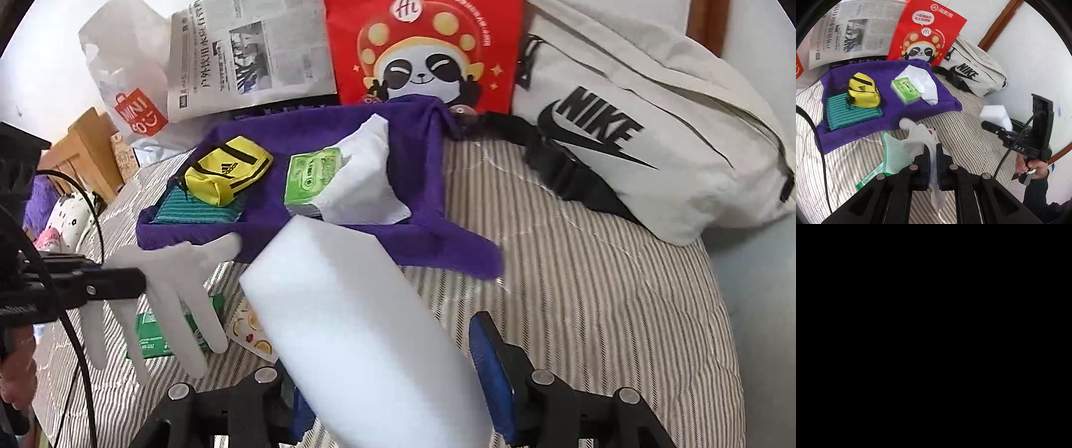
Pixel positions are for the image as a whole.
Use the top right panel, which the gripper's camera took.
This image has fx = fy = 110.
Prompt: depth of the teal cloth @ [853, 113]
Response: Approx. 15.5 centimetres.

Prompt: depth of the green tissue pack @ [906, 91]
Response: Approx. 24.3 centimetres.

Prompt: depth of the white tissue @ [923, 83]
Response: Approx. 27.1 centimetres.

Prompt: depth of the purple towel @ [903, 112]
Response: Approx. 19.5 centimetres.

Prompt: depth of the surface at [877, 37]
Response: Approx. 20.9 centimetres.

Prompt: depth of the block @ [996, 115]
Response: Approx. 17.1 centimetres.

